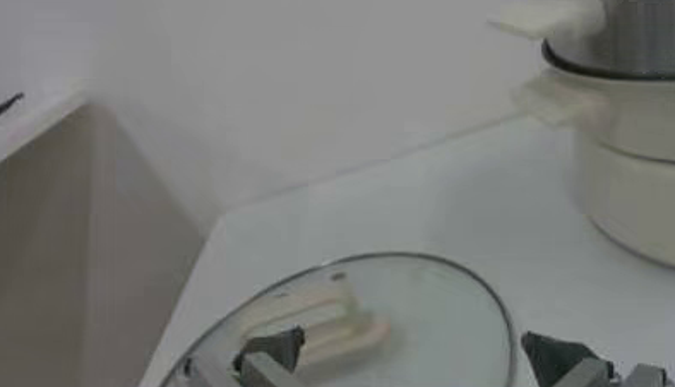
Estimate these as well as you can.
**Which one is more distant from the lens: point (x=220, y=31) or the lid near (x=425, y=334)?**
point (x=220, y=31)

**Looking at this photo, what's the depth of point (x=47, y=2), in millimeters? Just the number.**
680

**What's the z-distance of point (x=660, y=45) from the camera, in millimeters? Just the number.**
296

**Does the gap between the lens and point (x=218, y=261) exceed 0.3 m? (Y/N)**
Y

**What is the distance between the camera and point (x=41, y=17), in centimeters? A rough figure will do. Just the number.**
69

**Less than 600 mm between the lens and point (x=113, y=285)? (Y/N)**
N

